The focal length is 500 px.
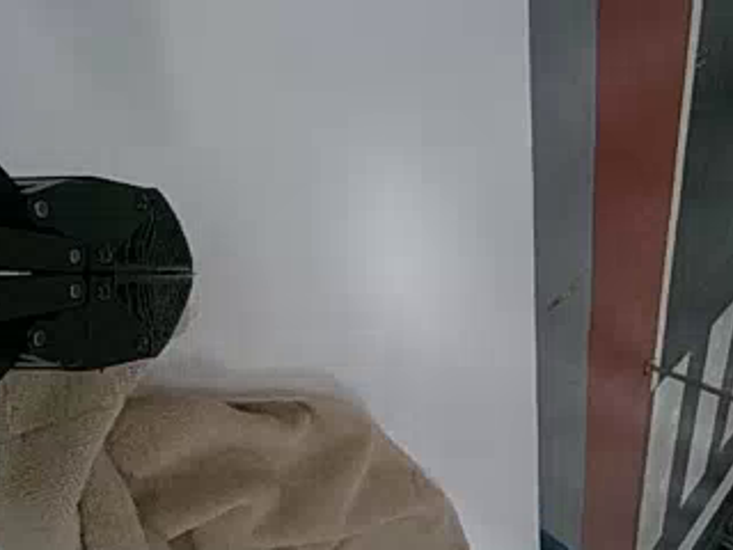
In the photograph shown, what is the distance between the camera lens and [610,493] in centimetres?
348.2

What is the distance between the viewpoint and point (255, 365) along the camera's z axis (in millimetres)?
355

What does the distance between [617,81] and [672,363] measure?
2.377 m

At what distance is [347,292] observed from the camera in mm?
388

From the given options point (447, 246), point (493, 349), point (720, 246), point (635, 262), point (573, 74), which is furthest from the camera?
point (720, 246)

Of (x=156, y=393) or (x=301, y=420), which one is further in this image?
(x=301, y=420)

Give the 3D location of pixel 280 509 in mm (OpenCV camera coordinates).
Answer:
(-63, 173, 363)

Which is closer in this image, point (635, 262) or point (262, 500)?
point (262, 500)

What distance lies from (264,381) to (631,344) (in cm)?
311.8

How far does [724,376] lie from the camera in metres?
4.656

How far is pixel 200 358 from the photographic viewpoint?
32.6 cm

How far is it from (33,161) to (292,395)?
0.728 ft

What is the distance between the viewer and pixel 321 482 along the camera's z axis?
1.258 ft

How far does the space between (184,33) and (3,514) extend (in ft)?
0.837

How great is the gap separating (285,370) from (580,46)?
1940 millimetres

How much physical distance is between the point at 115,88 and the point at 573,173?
2076 mm

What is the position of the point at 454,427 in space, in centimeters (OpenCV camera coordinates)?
(9.3, 16.2, 52.9)

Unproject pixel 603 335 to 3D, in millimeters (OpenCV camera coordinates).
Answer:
(1278, 328, 2691)

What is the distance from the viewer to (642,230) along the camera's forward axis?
2.652m

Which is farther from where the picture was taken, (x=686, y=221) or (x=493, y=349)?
(x=686, y=221)

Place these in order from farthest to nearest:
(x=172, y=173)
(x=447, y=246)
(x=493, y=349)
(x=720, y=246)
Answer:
(x=720, y=246), (x=493, y=349), (x=447, y=246), (x=172, y=173)

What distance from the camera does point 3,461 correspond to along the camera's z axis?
221mm

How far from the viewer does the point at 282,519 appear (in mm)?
362
